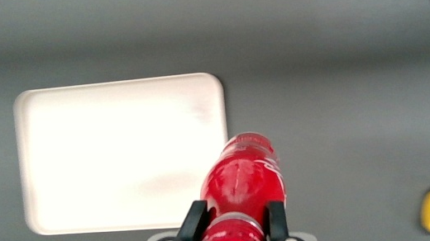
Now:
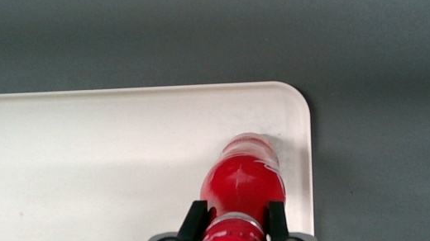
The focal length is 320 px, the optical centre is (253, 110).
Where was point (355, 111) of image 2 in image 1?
[247, 87]
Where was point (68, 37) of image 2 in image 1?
[79, 53]
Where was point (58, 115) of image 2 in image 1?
[77, 100]
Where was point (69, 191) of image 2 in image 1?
[87, 144]
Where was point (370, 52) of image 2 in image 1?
[254, 54]
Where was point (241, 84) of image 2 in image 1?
[183, 76]
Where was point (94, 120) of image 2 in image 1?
[99, 102]
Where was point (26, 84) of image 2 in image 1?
[55, 83]
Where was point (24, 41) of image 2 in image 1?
[52, 57]
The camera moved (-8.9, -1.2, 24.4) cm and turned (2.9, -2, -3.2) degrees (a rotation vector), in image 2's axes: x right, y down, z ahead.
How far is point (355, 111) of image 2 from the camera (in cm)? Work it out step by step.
Same point in image 1: (247, 87)
Lens distortion: small
Without the rotation = (247, 87) rotated by (-2.9, 2, 3.2) degrees = (259, 103)
Shift in x = 259 − 355 = -96 px
Pixels from centre = 259 − 253 = 6 px
Depth = (focal length × move right − pixels from centre × move ahead) ÷ shift = (320 × (-8.9) − 6 × 24.4) ÷ (-96) = (-2848 − 146.4) ÷ (-96) = -2994.4 ÷ (-96) = 31.2 cm
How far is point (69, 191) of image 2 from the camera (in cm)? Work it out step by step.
Same point in image 1: (87, 144)
Lens distortion: small
Without the rotation = (87, 144) rotated by (-2.9, 2, 3.2) degrees = (98, 151)
Shift in y = 151 − 191 = -40 px
Pixels from centre = 151 − 110 = 41 px
Depth = (focal length × move down − pixels from centre × move ahead) ÷ shift = (320 × (-1.2) − 41 × 24.4) ÷ (-40) = (-384 − 1000.4) ÷ (-40) = -1384.4 ÷ (-40) = 34.6 cm
